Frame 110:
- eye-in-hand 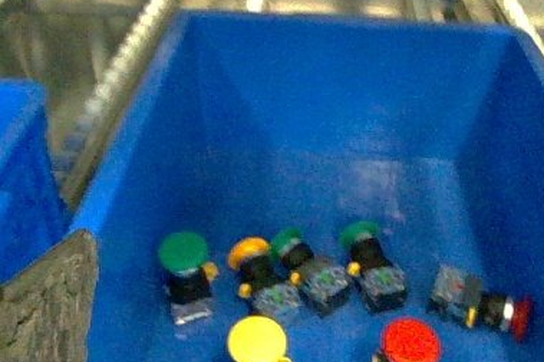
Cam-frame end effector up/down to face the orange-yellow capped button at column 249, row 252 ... down
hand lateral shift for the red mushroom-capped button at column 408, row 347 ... 0.085 m to the right
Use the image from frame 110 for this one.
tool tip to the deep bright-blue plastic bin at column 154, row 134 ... 0.379 m
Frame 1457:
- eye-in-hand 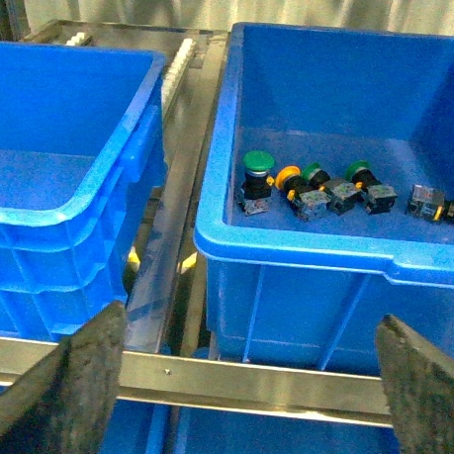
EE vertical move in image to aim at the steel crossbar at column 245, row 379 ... down
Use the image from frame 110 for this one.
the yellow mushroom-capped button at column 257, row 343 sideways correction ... 0.021 m to the left
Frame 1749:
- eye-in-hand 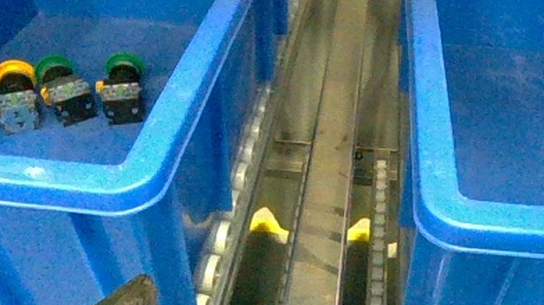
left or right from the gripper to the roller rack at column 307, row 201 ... left
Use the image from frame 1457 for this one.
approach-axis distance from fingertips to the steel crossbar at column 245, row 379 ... 0.158 m
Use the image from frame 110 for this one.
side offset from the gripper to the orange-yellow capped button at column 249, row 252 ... 0.032 m to the left
